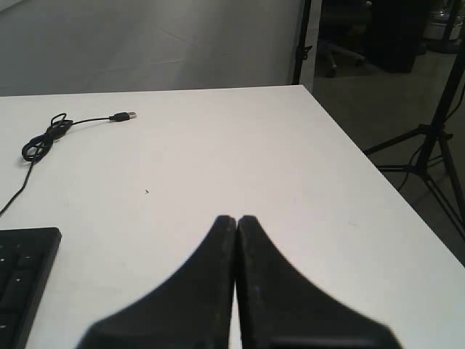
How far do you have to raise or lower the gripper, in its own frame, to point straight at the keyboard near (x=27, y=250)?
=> down by 10.3 centimeters
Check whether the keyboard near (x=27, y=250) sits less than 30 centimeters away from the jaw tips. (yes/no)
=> yes
